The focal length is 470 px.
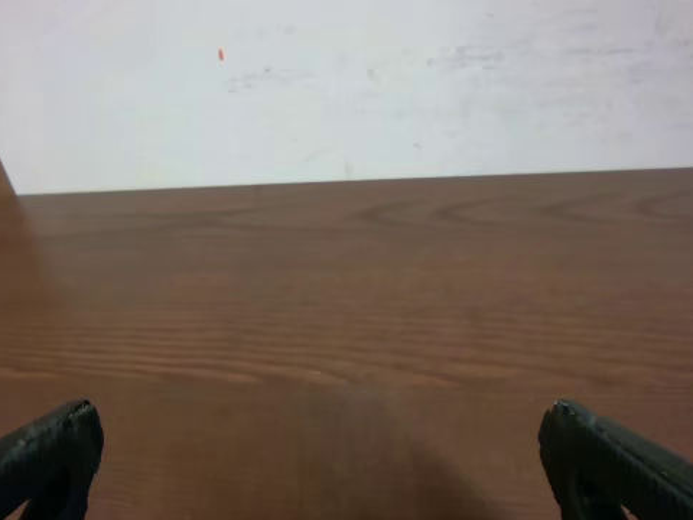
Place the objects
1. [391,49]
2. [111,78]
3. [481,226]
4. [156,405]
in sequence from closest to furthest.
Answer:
[156,405] < [481,226] < [391,49] < [111,78]

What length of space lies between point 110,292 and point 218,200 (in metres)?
0.20

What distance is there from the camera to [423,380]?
1.044 feet

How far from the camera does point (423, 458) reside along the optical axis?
269 millimetres

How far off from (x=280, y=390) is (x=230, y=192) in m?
0.35

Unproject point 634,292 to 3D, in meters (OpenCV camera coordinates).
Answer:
(0.230, 0.026, 0.384)

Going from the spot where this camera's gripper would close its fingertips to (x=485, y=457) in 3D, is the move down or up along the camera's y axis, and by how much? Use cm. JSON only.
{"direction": "down", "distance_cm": 7.8}

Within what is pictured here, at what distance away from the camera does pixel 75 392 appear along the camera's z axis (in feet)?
1.07

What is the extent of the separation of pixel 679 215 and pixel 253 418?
1.494ft

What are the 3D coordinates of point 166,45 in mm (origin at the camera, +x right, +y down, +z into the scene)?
(-209, -249, 532)

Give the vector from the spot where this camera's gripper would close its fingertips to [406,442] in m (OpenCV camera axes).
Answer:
(0.041, 0.074, 0.183)

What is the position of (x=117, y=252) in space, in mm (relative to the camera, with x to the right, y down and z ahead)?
(-248, -9, 495)

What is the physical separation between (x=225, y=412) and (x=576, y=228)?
14.66 inches

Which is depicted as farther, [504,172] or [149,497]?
[504,172]

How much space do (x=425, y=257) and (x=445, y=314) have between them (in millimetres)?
82

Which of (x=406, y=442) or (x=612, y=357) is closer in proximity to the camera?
(x=406, y=442)

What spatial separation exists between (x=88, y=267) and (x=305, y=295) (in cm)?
23.9

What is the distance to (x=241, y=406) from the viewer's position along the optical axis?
30.7 centimetres

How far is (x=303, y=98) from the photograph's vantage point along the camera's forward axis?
55.5 cm

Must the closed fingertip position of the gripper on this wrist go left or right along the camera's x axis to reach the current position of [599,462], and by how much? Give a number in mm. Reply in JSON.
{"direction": "right", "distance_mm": 48}

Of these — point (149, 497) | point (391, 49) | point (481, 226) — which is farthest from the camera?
point (391, 49)

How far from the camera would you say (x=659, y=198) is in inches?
20.15

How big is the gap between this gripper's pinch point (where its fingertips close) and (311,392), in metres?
0.23

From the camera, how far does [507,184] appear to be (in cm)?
56.9

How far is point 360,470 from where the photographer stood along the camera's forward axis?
26.4cm

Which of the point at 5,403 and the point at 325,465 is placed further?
the point at 5,403

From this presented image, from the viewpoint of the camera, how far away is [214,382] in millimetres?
327
